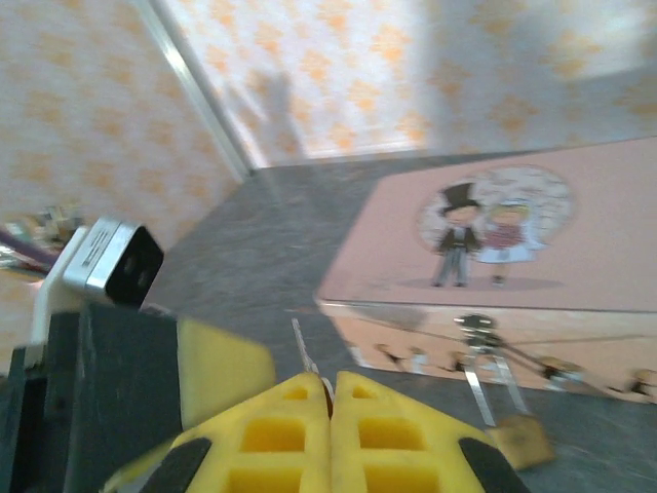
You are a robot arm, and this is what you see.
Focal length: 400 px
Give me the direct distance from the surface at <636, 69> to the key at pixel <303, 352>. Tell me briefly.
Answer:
I'd say 453 millimeters.
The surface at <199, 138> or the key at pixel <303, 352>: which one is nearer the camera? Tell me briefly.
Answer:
Pretty sure it's the key at pixel <303, 352>.
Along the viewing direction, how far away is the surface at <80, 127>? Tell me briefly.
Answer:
Roughly 662 millimeters from the viewpoint.
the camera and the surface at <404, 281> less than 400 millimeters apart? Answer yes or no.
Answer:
Yes
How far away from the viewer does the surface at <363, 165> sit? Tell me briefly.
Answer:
Around 660 millimeters.
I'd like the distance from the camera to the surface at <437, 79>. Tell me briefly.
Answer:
543 millimeters, roughly.
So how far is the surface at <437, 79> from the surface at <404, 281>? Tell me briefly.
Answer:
Just about 371 millimeters.
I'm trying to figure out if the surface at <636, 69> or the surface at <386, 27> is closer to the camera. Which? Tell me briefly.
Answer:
Closer: the surface at <636, 69>
